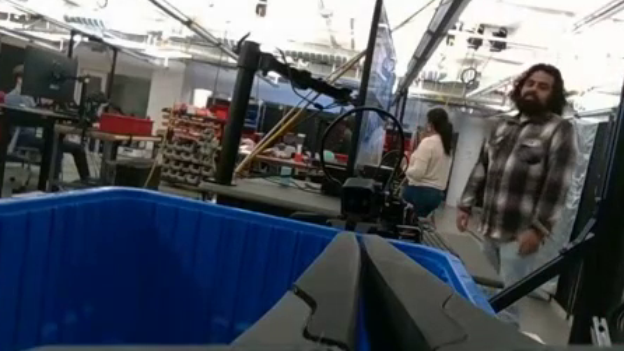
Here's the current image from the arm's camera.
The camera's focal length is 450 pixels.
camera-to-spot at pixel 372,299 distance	90 millimeters.
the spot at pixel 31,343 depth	274 millimeters.
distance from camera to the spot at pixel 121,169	3555 millimeters.
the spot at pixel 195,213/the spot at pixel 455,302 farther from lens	The spot at pixel 195,213.
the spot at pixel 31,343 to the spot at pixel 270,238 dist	164 millimeters.
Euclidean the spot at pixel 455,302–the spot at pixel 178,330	328 millimeters.
